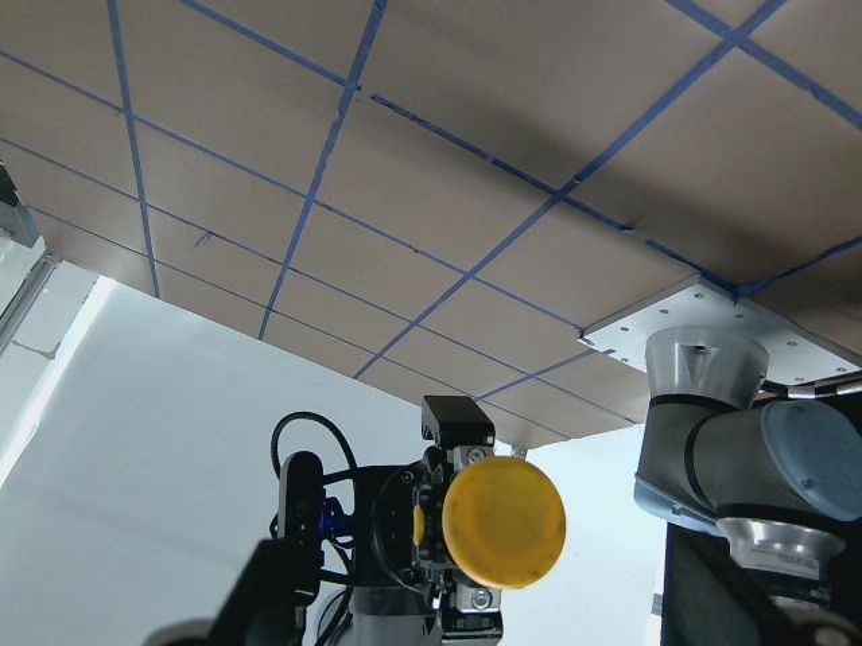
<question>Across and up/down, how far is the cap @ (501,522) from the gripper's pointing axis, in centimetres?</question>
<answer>right: 1.2 and down: 2.1</answer>
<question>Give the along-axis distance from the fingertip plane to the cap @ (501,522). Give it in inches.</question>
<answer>2.6</answer>
